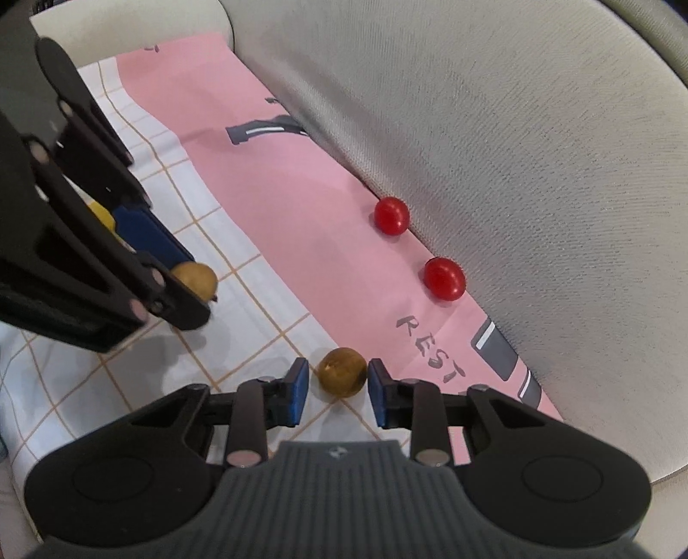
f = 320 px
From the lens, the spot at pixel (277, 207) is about 21.7 cm away.
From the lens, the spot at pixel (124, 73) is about 22.0 cm away.
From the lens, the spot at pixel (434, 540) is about 3.4 cm away.
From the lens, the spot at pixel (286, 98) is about 28.1 cm away.
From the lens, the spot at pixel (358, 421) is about 16.8 cm away.
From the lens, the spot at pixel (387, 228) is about 23.8 cm away.
